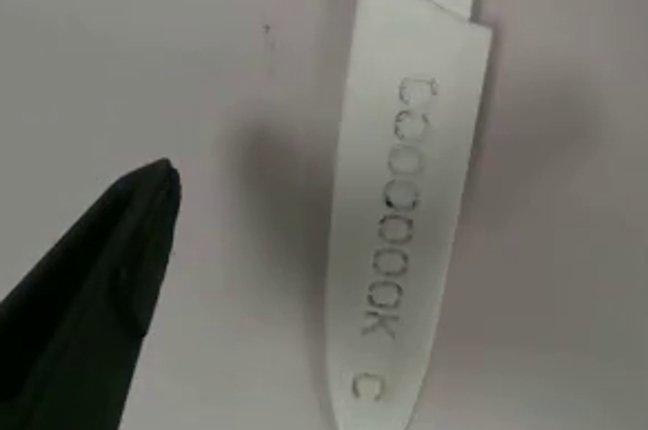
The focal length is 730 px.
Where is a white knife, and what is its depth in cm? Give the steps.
Pixel: (420, 49)
Opposite edges: (339, 134), (469, 151)
Apparent span = √((469 - 339)² + (151 - 134)²) = 131 px
Actual span ≈ 2.6 cm
Distance from the camera = focal length · actual span / apparent span = 730 · 2.6 / 131 = 14.5 cm
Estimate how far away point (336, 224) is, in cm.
14.7
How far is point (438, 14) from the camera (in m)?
0.139
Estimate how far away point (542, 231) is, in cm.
15.5
